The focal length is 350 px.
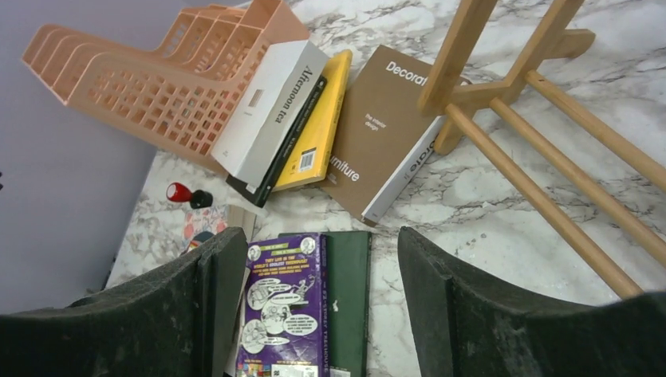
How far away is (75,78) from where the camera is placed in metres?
0.49

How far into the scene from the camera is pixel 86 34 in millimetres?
650

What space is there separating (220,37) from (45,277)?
0.61m

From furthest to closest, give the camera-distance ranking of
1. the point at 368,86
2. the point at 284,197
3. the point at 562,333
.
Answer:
the point at 284,197
the point at 368,86
the point at 562,333

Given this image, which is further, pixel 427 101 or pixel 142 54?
pixel 142 54

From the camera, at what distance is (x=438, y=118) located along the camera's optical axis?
0.42 metres

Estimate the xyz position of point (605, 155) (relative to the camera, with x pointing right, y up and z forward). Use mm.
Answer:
(287, 34, 360)

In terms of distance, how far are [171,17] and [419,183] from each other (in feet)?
2.56

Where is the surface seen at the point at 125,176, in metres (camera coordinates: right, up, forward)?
(-0.489, 0.028, 0.809)

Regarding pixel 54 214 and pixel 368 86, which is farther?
pixel 54 214

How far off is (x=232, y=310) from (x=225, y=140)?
48.6cm

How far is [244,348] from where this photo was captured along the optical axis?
46.3 cm

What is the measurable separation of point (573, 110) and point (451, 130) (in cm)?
12.2

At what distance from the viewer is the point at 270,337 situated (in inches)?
17.72

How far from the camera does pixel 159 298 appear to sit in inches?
2.98

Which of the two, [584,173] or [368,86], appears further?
[368,86]

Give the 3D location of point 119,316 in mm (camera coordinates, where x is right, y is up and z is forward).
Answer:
(-38, -23, 61)

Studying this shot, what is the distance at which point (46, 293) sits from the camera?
27.97 inches

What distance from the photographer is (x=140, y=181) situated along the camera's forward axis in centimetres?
83.8

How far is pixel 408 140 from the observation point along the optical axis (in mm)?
435

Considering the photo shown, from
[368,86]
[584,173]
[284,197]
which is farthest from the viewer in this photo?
[284,197]

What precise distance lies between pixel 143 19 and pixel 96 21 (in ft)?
0.34

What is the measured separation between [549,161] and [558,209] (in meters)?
0.08
